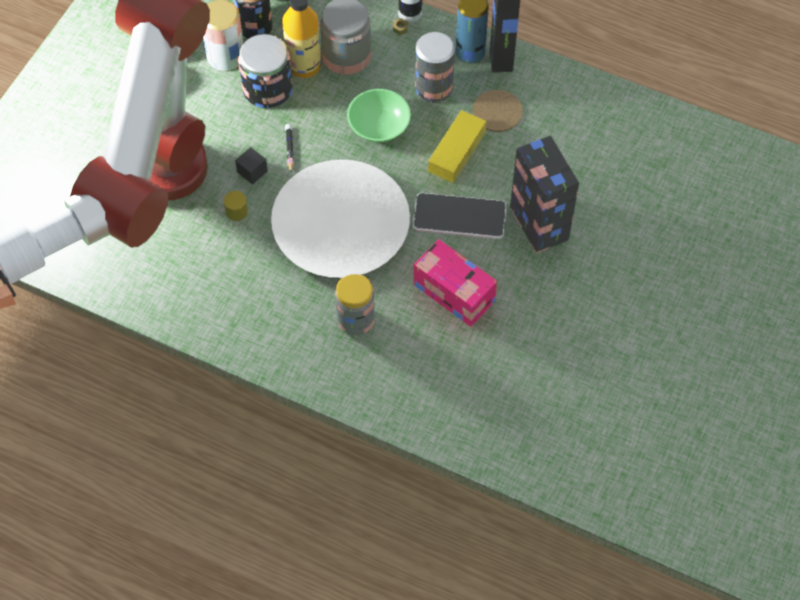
**Question:** What is the depth value of the bottle located at <302, 39>?
a: 274 centimeters
b: 541 centimeters
c: 385 centimeters
d: 760 centimeters
**Answer:** a

**Question:** Please determine how far apart the jar located at <355, 304> and the can located at <471, 30> are.
a: 131 centimeters
b: 58 centimeters
c: 87 centimeters
**Answer:** b

**Question:** What's the depth to point <776, 285>?
a: 154 centimeters
b: 52 centimeters
c: 263 centimeters
d: 90 centimeters
**Answer:** c

**Question:** Along the viewing direction, how far away is the can located at <471, 30>?
a: 156 centimeters
b: 88 centimeters
c: 276 centimeters
d: 489 centimeters
**Answer:** c

**Question:** The bottle located at <302, 39> is how far from point <416, 307>?
a: 51 centimeters
b: 93 centimeters
c: 28 centimeters
d: 16 centimeters
**Answer:** a

**Question:** Taking depth into account, what's the distance between point <48, 105> and point <534, 221>?
a: 62 centimeters
b: 88 centimeters
**Answer:** b

